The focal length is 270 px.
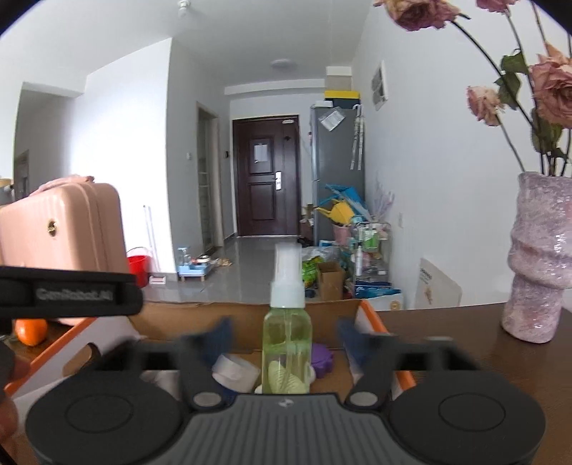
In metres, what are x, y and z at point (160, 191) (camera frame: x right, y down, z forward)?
(-1.278, -0.676, 2.421)

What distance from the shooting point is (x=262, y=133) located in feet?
13.776

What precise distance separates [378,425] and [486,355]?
339mm

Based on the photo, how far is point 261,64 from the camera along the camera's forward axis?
299.1cm

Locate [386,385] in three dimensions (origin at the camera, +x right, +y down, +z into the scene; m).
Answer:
(0.026, 0.033, 0.061)

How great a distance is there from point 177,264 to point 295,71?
320.2 cm

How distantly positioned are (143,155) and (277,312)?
286.0cm

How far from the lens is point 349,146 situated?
2.588 metres

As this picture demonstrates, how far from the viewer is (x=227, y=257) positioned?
11.645 feet

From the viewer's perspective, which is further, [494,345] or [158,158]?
[158,158]

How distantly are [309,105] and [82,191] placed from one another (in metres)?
4.453

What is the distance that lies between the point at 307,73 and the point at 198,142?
1.954 m

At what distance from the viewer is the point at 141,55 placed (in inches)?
77.97

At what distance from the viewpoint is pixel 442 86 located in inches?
32.04

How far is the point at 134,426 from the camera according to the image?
4.1cm

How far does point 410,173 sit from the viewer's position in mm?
1362

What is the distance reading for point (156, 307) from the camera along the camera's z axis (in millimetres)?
311

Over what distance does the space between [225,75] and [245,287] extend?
317.1 centimetres

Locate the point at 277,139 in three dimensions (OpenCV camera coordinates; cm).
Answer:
(-15.7, -202.3, 421.4)

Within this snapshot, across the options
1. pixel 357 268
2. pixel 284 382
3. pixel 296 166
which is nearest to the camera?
pixel 284 382

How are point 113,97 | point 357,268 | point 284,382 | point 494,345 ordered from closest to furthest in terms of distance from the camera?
1. point 284,382
2. point 494,345
3. point 357,268
4. point 113,97

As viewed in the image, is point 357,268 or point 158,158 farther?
point 158,158

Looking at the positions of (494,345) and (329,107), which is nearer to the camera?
(494,345)
